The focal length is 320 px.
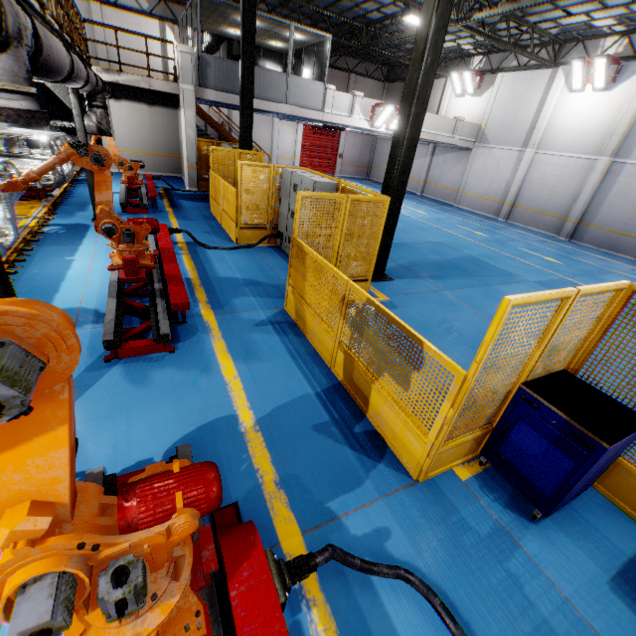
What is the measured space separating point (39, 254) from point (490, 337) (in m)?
8.88

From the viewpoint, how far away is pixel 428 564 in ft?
9.15

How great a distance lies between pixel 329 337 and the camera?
16.0 feet

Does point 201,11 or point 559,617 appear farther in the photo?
point 201,11

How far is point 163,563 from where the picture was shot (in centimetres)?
188

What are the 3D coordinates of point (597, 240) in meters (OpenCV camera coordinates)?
(14.40, -3.97, 16.38)

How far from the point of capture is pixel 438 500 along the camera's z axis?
332 centimetres

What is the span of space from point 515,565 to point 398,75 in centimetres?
3377

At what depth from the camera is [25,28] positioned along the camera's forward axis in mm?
2242

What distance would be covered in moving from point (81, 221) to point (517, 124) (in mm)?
23087

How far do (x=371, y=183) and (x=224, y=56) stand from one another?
1468 cm

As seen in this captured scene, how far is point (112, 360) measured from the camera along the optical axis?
4.46m

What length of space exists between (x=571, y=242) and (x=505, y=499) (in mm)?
19007

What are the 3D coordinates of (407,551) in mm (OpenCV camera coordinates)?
(810, 2098, 2863)

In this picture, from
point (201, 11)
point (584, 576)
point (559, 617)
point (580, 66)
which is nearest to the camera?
point (559, 617)

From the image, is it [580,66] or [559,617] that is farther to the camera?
[580,66]

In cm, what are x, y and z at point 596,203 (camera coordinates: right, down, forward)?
(1423, -586, 1623)

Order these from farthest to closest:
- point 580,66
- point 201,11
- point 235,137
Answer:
point 235,137 > point 580,66 > point 201,11

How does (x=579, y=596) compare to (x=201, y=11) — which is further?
(x=201, y=11)

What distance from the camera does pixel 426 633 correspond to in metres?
2.39

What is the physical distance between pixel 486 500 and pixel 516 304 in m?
2.28

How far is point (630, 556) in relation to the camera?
3.09 meters

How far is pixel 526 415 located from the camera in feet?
10.5
